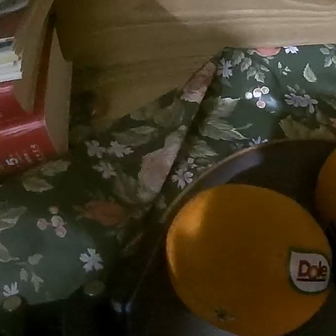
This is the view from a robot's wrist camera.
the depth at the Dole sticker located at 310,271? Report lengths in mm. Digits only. 86
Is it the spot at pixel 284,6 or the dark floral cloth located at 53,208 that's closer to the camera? dark floral cloth located at 53,208
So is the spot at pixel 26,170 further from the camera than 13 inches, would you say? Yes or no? no
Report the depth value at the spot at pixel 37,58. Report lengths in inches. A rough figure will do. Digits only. 6
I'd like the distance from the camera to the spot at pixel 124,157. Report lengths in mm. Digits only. 184
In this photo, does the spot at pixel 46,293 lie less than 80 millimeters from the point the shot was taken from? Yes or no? no
